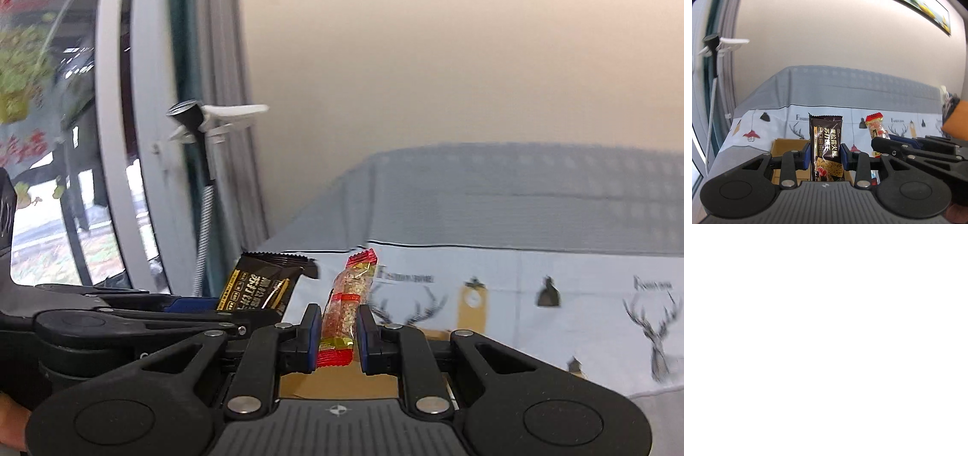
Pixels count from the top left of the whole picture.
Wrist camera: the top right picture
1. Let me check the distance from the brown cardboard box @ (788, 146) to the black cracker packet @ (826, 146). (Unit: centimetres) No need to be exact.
They're about 45 centimetres apart.
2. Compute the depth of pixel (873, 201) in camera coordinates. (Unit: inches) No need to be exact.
Maybe 2 inches.
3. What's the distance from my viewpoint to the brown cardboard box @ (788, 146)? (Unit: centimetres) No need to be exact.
The camera is 54 centimetres from the brown cardboard box @ (788, 146).
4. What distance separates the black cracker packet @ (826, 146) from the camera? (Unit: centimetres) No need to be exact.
14 centimetres or so.
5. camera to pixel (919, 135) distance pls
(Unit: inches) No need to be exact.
It's roughly 32 inches from the lens.
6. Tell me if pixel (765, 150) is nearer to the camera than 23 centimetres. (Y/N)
N
